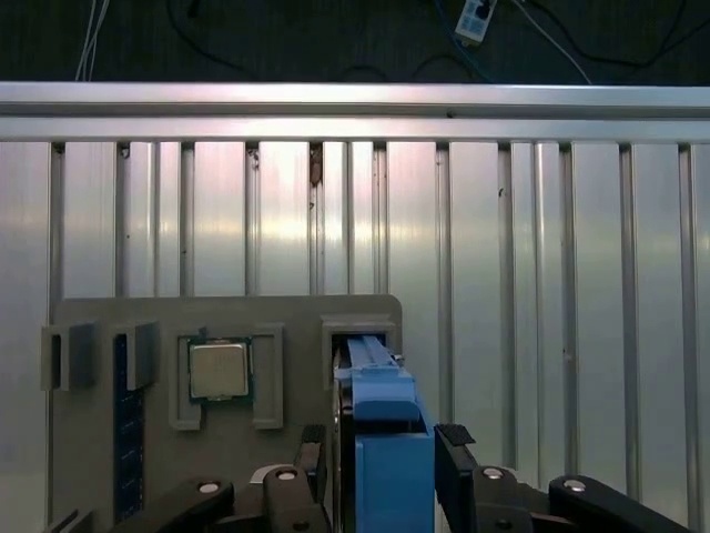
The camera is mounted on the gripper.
From the surface at (x=144, y=53) to the surface at (x=158, y=43) it is 4.3 centimetres.
From the viewpoint, the surface at (x=144, y=53) is farther than the surface at (x=640, y=476) by approximately 84.5 centimetres.
From where the picture was taken, the surface at (x=231, y=361) is about 24.9 centimetres away.
From the lens, the surface at (x=158, y=43) is about 112.1 centimetres away.
In camera coordinates, the surface at (x=125, y=299) has a depth of 26.1 centimetres.
Straight-line distance, the surface at (x=231, y=361) to the surface at (x=150, y=371): 4.9 centimetres.
